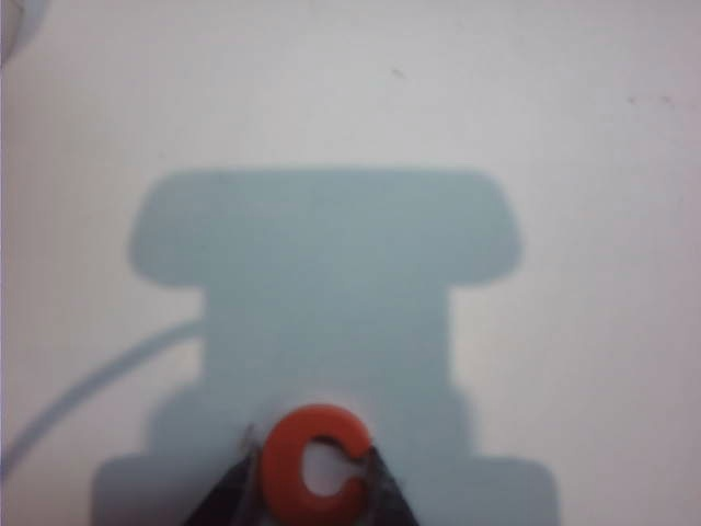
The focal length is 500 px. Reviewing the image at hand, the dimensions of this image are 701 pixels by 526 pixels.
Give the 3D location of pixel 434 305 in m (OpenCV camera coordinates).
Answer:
(0.016, 0.009, 0.103)

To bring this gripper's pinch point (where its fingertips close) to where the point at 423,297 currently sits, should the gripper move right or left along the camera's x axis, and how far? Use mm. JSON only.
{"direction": "right", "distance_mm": 23}

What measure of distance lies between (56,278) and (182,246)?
2.7 centimetres

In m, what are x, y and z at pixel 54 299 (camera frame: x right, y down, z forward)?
(-0.063, 0.008, 0.104)

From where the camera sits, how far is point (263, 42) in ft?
0.35

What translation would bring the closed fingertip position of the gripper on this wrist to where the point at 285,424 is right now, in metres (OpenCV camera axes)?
(-0.005, -0.006, 0.000)

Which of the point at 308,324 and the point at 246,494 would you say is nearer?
the point at 246,494

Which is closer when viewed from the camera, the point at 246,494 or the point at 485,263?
the point at 246,494

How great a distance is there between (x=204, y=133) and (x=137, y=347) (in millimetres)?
47

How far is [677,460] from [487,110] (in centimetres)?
8.2

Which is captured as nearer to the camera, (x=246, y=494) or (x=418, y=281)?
(x=246, y=494)

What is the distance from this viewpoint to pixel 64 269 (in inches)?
4.11

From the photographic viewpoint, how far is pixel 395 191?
105 mm

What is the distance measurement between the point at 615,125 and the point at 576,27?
0.074 ft

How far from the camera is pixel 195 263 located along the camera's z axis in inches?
4.10

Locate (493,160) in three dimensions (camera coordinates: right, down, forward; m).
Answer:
(0.029, -0.021, 0.105)

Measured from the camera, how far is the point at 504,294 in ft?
0.34

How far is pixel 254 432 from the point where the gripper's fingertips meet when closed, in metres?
0.01

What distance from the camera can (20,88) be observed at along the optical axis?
107mm

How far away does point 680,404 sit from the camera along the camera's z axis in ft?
0.34

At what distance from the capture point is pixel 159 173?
0.346 feet

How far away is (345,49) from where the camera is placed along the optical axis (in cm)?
10.7

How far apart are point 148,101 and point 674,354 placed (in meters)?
0.12

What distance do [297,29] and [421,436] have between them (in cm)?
8.9
